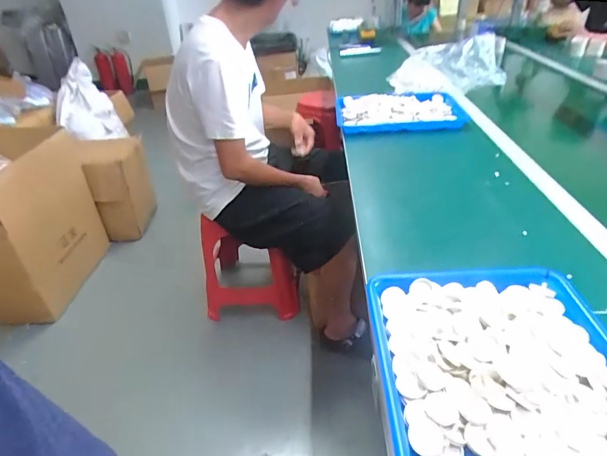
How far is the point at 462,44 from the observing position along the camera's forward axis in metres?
1.189

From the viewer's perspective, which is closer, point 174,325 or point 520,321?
point 520,321

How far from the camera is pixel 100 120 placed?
2198mm

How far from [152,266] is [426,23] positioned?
6.415 ft

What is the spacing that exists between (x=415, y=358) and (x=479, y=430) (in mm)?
89

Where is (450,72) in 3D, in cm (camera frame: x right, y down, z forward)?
(42.9, -45.3, 118.1)

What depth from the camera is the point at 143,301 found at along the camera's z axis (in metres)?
2.017

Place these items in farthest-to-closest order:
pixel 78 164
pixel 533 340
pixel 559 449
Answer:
pixel 78 164 → pixel 533 340 → pixel 559 449

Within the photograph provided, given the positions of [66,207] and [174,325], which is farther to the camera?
[174,325]

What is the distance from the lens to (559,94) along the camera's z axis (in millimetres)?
1645

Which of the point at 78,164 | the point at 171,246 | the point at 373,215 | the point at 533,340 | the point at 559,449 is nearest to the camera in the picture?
the point at 559,449

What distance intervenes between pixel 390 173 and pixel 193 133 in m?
0.593

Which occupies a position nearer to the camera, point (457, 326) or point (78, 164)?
point (457, 326)

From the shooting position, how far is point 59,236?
1611 millimetres

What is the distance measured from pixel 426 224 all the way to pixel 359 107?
352mm

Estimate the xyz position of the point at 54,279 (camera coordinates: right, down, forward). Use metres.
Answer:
(-0.977, 0.201, 1.592)

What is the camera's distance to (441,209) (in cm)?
95.3

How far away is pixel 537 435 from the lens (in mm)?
368

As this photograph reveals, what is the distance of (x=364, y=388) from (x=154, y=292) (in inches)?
49.17

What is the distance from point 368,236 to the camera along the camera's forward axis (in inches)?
43.17

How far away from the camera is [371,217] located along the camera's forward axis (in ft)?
3.561

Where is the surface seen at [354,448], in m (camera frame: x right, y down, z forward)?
(0.133, 0.571, 1.051)

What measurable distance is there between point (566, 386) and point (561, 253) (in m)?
0.510
